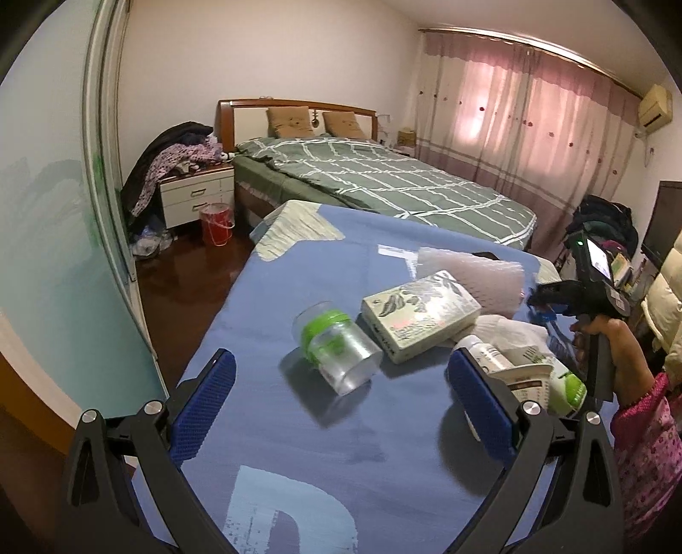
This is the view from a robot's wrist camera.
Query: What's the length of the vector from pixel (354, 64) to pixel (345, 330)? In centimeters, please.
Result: 323.5 centimeters
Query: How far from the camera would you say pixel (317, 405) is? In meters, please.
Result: 0.210 meters
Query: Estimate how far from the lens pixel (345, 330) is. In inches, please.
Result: 8.7 inches
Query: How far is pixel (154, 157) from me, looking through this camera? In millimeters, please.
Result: 1391 millimeters
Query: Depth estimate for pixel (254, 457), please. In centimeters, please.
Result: 16.3 centimeters
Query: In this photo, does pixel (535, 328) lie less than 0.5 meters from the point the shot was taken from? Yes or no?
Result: Yes
